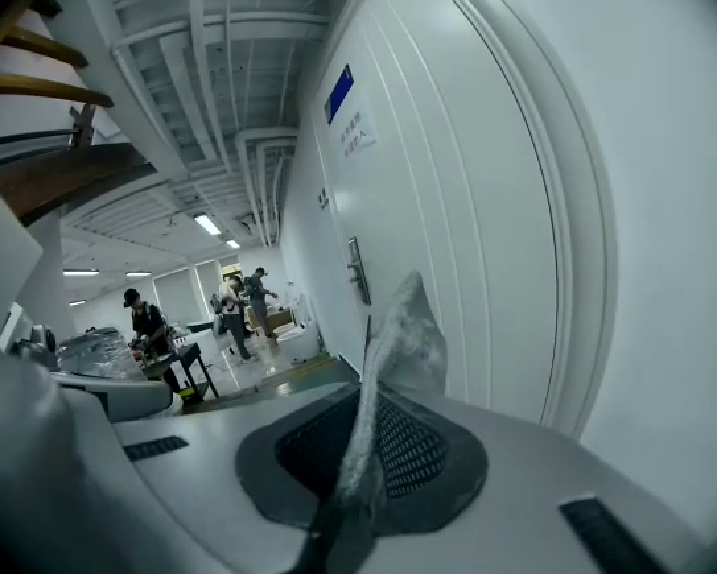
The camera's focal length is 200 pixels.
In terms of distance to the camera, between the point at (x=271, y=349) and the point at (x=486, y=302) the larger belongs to the point at (x=271, y=349).
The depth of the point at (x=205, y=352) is 3.80 metres.
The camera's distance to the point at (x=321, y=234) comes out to 1.48 metres.
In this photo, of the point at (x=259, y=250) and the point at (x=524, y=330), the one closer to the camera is the point at (x=524, y=330).
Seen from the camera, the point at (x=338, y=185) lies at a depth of 0.93 metres.
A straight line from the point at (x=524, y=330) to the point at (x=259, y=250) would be 4.99 metres long.
